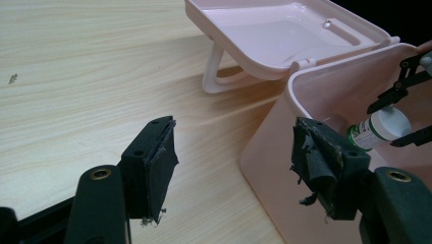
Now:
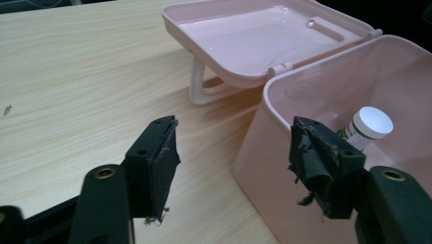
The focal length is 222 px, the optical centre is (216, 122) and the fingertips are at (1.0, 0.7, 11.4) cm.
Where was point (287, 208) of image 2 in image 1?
[290, 203]
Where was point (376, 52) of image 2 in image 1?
[391, 58]
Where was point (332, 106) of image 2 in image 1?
[341, 106]
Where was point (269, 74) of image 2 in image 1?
[293, 68]
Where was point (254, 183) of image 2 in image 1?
[261, 175]
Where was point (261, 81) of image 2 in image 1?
[283, 74]
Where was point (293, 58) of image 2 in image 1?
[316, 55]
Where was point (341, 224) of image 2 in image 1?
[345, 225]
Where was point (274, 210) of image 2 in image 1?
[279, 203]
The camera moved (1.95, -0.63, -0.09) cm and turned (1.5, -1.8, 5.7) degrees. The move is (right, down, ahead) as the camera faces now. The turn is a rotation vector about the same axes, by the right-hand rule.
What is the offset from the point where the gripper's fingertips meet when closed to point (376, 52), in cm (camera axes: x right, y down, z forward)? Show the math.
In image 1: (391, 58)
Lens distortion: small
Corrected for the turn = (391, 58) rotated by (-1.5, 1.8, -5.7) degrees = (394, 45)
Shift in x = 394 − 376 = 18 px
Pixels from centre = 394 − 216 = 178 px
Depth = (focal length × move right − pixels from centre × move ahead) ÷ shift = (222 × 1.95 − 178 × (-0.09)) ÷ 18 = (432.9 − (-16.02)) ÷ 18 = 448.92 ÷ 18 = 24.9 cm
Right of the camera ≈ 18.2 cm
Down from the camera ≈ -7.9 cm
Offset = (right, down, depth) − fingertips = (18.2, -7.9, 24.9) − (1.0, 0.7, 11.4) = (17.2, -8.6, 13.5) cm
Would the fingertips close on that exact spot? no
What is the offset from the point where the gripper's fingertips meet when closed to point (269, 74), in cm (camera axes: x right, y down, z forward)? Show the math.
In image 1: (293, 68)
Lens distortion: small
Corrected for the turn = (293, 68) rotated by (-1.5, 1.8, -5.7) degrees = (295, 66)
Shift in x = 295 − 269 = 26 px
Pixels from centre = 295 − 216 = 79 px
Depth = (focal length × move right − pixels from centre × move ahead) ÷ shift = (222 × 1.95 − 79 × (-0.09)) ÷ 26 = (432.9 − (-7.11)) ÷ 26 = 440.01 ÷ 26 = 16.9 cm
Right of the camera = (x − centre x) × depth ÷ focal length = (269 − 216) × 16.9 ÷ 222 = 4.0 cm
Down from the camera = (y − centre y) × depth ÷ focal length = (74 − 122) × 16.9 ÷ 222 = -3.7 cm
Offset = (right, down, depth) − fingertips = (4.0, -3.7, 16.9) − (1.0, 0.7, 11.4) = (3.0, -4.4, 5.5) cm
Would the fingertips close on that exact spot? no
